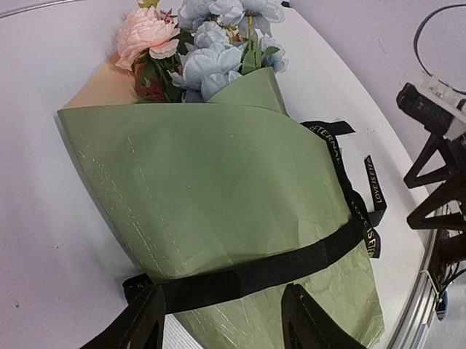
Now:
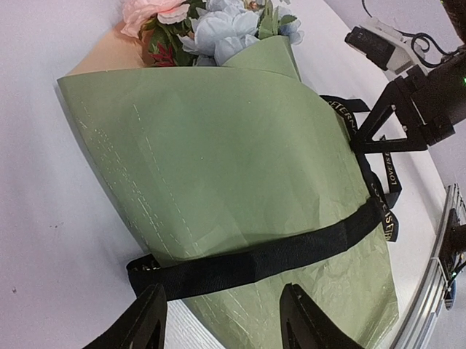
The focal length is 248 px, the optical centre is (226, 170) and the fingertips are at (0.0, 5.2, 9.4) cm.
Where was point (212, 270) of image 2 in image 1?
[201, 286]
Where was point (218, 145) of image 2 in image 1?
[204, 175]
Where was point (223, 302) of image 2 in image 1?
[211, 317]
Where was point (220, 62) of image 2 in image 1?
[206, 97]
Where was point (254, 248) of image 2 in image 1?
[238, 266]
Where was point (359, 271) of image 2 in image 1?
[341, 287]
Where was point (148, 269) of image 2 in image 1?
[142, 286]
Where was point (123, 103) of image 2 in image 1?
[118, 136]
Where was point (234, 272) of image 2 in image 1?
[221, 289]
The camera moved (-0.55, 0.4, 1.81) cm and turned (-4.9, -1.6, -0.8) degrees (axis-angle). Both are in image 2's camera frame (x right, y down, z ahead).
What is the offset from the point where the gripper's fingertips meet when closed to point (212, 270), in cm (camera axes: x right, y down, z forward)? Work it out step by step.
Same point in image 1: (201, 286)
Lens distortion: too large to triangulate
Depth by eye ≈ 15.4 cm
Right of the camera ≈ -0.9 cm
Down from the camera ≈ 6.6 cm
From the fingertips = (right, down, depth) - fingertips = (-0.9, 6.6, 15.4) - (0.0, 5.2, 9.4) = (-0.9, 1.4, 6.0) cm
Between the fingers? no
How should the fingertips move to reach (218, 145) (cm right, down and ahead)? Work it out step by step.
Same point in image 1: (204, 175)
Lens distortion: small
With the camera's turn undone = (204, 175) rotated by (4.9, 1.6, 0.8) degrees = (211, 154)
Shift in y = 154 - 145 = 9 px, too small to triangulate
Depth by eye ≈ 16.4 cm
Right of the camera = (x - centre x) · depth / focal length = (218 - 226) · 16.4 / 248 = -0.5 cm
Down from the camera = (y - centre y) · depth / focal length = (145 - 170) · 16.4 / 248 = -1.7 cm
From the fingertips = (right, down, depth) - fingertips = (-0.5, -1.7, 16.4) - (0.0, 5.2, 9.4) = (-0.5, -6.9, 7.0) cm
Between the fingers? no
